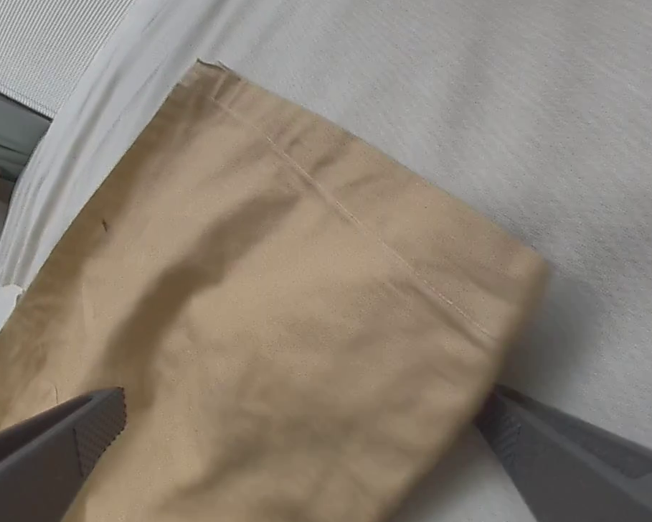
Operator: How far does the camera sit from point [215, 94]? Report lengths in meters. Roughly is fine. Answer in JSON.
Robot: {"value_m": 0.20}
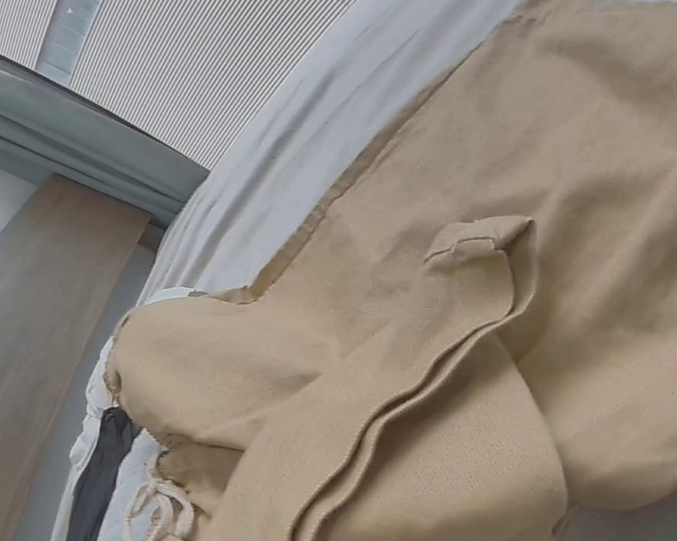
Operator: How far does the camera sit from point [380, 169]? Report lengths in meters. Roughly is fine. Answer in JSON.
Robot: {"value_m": 0.27}
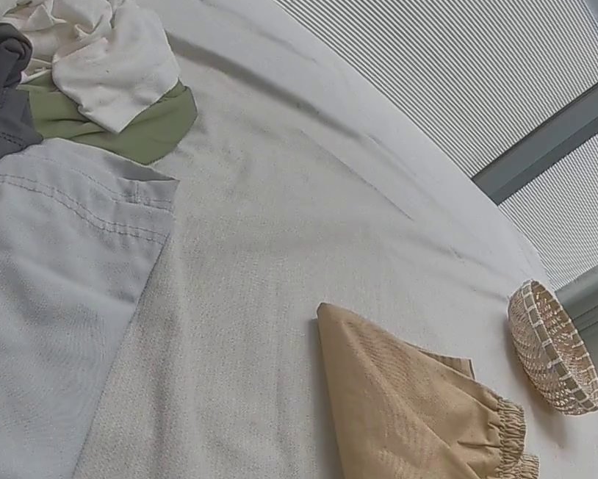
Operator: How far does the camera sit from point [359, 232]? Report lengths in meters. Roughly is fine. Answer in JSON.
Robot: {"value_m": 0.47}
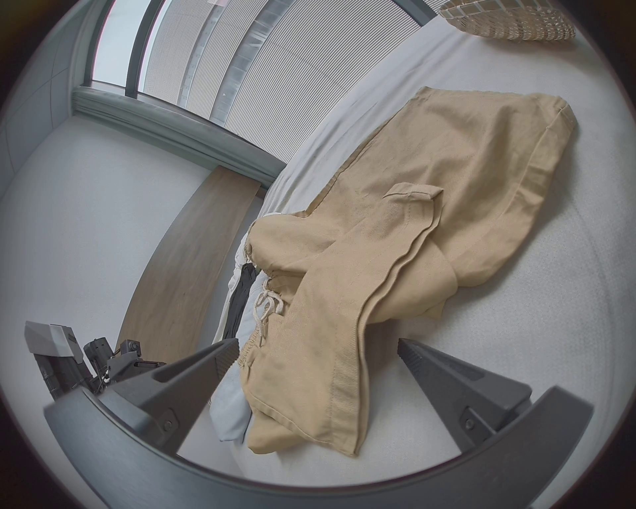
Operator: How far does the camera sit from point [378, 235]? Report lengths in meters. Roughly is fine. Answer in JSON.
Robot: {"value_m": 0.12}
